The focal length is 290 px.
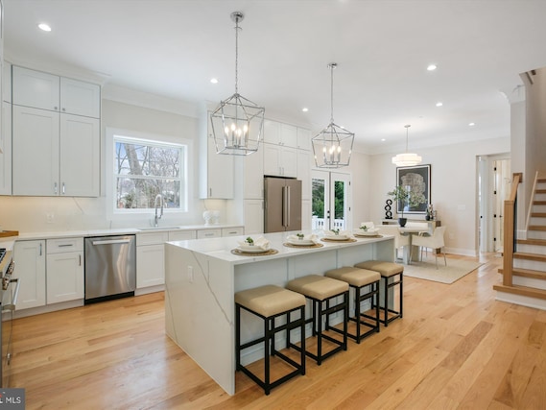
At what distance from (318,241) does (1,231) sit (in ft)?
11.6

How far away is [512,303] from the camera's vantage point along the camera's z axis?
382 centimetres

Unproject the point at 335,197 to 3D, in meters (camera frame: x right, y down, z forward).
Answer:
(1.67, -0.20, 7.91)

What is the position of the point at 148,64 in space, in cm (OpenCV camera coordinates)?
(-152, -171, 352)

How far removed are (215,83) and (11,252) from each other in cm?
303

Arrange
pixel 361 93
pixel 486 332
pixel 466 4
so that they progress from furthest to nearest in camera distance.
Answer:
pixel 361 93
pixel 486 332
pixel 466 4

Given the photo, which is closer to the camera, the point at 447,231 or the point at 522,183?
the point at 522,183

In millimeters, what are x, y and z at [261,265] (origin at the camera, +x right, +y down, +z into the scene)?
(-99, 511, 2457)

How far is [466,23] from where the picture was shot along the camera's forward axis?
2790 mm

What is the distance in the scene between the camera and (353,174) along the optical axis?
8.41m

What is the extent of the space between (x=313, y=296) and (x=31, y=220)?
3.68 metres

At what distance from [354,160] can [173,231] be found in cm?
592

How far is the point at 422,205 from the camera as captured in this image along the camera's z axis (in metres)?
7.79

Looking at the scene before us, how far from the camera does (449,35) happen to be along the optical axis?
2979mm

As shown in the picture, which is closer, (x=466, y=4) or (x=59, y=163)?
(x=466, y=4)

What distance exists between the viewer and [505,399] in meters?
1.96

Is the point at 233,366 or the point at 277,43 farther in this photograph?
the point at 277,43

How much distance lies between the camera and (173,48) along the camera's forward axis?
316 centimetres

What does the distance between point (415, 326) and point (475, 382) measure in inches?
36.6

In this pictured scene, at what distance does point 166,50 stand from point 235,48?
772mm

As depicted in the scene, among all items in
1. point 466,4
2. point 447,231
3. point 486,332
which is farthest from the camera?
point 447,231

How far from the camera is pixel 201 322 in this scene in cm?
229

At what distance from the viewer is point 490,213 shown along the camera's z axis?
7574 millimetres
